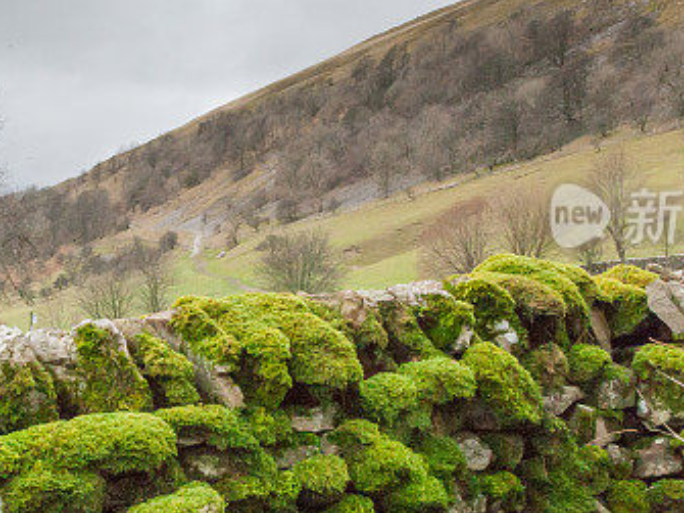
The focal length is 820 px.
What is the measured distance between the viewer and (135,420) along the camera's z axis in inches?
134

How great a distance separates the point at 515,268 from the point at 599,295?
0.56 m

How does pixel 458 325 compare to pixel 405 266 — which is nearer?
pixel 458 325

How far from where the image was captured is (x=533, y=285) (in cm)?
527

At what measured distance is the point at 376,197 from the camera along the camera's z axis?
66735 mm

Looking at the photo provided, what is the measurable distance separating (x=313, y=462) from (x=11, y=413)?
1.43 meters

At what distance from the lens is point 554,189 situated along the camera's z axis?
39358 millimetres

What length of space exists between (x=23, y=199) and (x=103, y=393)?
2973 centimetres

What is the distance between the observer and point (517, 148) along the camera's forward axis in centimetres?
6434

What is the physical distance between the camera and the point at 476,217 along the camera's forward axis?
112 feet

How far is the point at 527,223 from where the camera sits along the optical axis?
32214 mm

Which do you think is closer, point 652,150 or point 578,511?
point 578,511

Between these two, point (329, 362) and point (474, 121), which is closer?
point (329, 362)

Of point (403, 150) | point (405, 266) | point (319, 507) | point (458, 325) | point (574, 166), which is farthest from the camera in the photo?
point (403, 150)

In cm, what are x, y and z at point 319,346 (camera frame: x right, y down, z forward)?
(-13, 45, 416)

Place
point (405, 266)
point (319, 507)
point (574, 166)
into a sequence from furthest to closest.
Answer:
point (574, 166) → point (405, 266) → point (319, 507)

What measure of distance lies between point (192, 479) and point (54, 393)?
715 millimetres

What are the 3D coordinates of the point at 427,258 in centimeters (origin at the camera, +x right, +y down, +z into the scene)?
(309, 5, 3254)

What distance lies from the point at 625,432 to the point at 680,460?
1.33 feet

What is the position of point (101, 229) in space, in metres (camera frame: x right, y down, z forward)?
(-23.27, -2.51, 76.50)

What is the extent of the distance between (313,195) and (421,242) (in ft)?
129

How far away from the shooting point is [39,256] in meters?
29.0

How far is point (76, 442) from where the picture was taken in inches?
128
